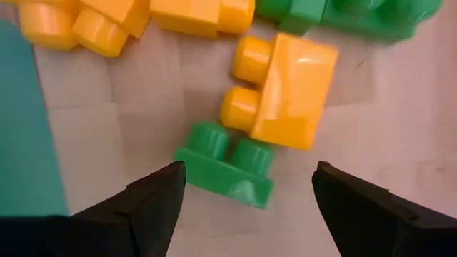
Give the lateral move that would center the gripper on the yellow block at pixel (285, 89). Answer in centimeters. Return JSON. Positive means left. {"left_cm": -2.5}
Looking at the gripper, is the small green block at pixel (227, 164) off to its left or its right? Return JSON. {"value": "left"}
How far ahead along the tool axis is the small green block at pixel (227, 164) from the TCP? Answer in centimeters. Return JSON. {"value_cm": 3.4}
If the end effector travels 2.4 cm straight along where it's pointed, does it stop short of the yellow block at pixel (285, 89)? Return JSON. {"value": true}
